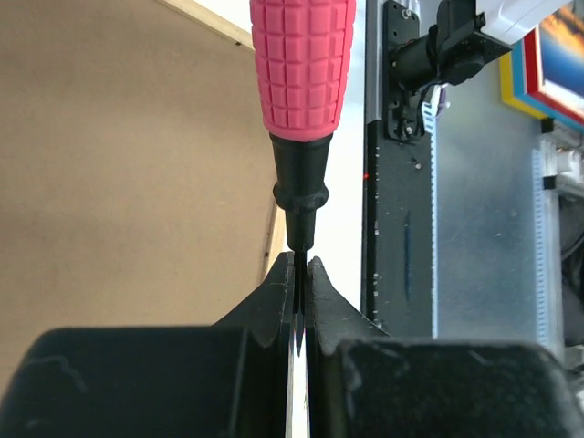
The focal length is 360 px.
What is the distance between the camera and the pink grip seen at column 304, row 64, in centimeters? Somewhere near 8 centimeters.
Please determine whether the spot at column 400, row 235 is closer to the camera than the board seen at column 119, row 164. Nope.
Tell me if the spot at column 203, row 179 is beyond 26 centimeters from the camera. Yep.
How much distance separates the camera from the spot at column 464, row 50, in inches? The camera is 15 inches from the spot at column 464, row 50.
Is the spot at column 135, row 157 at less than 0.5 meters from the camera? Yep.
